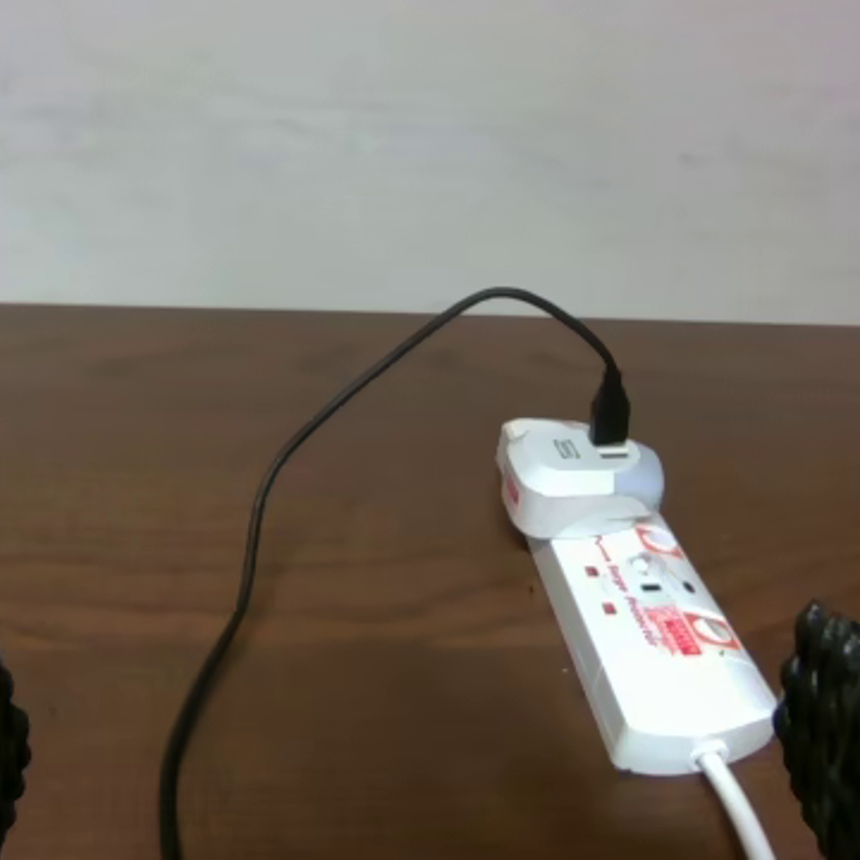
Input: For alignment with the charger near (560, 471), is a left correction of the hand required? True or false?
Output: false
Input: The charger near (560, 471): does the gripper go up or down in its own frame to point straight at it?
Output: Go down.
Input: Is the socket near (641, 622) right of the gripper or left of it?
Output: Confirmed: right.
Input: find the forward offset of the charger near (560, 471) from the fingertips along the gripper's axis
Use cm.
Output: 23.3 cm.
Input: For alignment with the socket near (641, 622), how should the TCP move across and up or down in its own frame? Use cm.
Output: The gripper should go 10.3 cm right and 12.9 cm down.
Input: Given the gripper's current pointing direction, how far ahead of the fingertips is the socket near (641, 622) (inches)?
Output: Roughly 7.0 in.
